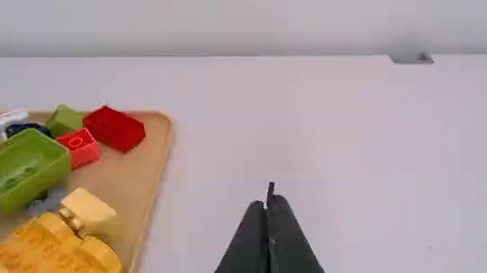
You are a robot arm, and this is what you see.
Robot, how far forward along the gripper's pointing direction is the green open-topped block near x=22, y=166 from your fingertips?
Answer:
The green open-topped block near x=22, y=166: 18.2 cm.
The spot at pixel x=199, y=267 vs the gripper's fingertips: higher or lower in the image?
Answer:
In the image, the spot at pixel x=199, y=267 appears lower than the gripper's fingertips.
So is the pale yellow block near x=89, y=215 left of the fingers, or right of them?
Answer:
Looks like left.
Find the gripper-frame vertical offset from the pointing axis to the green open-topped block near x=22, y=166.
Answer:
The up/down move of the end effector in its own frame that lines it up with the green open-topped block near x=22, y=166 is 12.8 cm down.
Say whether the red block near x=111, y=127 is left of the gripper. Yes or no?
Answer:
yes
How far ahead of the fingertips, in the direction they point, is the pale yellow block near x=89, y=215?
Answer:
That'd be 13.0 cm.
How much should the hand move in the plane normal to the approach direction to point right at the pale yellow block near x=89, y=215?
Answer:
In the tool frame, pointing the fingers straight at the pale yellow block near x=89, y=215 calls for a shift of 13.8 cm left and 13.5 cm down.
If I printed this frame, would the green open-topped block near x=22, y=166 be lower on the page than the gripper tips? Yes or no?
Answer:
No.
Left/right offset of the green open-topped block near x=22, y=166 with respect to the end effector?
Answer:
Roughly 22.0 cm left for the green open-topped block near x=22, y=166.
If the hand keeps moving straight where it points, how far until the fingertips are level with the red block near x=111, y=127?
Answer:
Still 25.0 cm.
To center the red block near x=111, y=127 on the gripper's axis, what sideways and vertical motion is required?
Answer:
To line the gripper up with the red block near x=111, y=127 in its own frame, it should move 16.7 cm left and 12.9 cm down.
